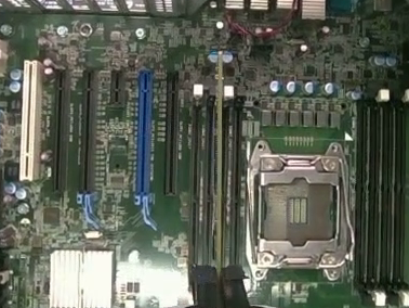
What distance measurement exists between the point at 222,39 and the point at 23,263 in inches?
8.75

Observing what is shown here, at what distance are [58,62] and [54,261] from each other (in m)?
0.15

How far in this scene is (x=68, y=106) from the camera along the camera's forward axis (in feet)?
1.02

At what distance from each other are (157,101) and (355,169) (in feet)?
0.52

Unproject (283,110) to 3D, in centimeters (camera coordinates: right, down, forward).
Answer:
(6.0, -3.3, 32.1)

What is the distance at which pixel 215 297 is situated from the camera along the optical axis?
115mm

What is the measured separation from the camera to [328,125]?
0.32 metres

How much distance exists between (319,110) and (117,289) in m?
0.20

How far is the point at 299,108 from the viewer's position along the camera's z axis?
1.058 ft

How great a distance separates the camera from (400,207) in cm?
32.7

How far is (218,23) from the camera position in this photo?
0.30 m

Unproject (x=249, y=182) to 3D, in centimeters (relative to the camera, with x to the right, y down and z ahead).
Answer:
(3.3, 2.1, 31.9)

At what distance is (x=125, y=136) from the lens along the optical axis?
31.7 cm

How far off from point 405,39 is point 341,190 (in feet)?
0.42

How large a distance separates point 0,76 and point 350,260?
295 millimetres

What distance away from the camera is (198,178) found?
320mm

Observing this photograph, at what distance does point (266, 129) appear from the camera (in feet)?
1.06

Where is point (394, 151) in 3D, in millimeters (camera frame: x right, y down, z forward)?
(144, -2, 326)
